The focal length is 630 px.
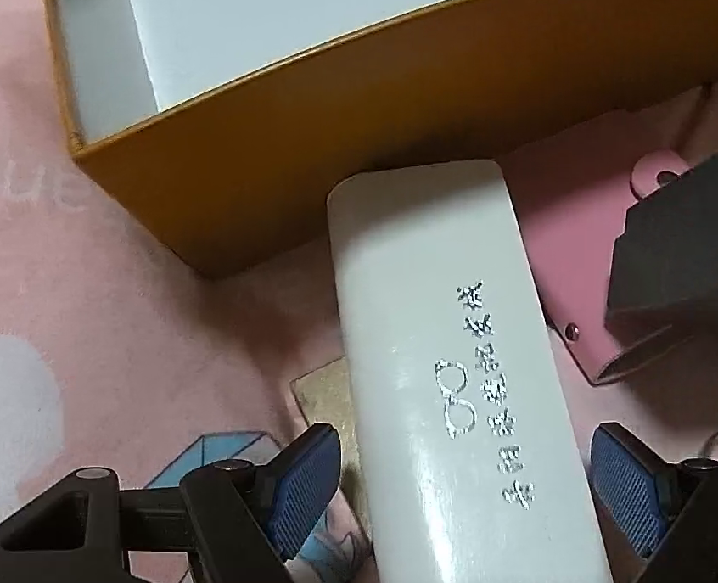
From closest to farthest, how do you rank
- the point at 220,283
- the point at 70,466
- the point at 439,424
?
the point at 70,466
the point at 439,424
the point at 220,283

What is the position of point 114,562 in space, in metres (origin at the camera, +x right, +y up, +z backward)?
(-0.032, -0.034, -0.072)

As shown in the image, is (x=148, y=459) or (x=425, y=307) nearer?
(x=148, y=459)

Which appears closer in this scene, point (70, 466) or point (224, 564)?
point (224, 564)

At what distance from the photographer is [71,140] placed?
0.129 meters

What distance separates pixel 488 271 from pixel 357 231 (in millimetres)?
41

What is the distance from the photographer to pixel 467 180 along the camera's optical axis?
19.2 cm

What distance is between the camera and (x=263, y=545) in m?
0.078

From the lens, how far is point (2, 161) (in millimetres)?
173

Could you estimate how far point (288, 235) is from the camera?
21.8 centimetres

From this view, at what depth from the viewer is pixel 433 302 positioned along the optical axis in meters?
0.178

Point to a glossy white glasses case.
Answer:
(463,390)

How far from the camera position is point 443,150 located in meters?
0.204

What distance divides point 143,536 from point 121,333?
8.7 centimetres

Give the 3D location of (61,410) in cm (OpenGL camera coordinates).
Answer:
(-7.5, -2.9, -14.4)

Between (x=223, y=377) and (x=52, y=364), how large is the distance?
5.8 cm

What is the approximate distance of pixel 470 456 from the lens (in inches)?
6.28
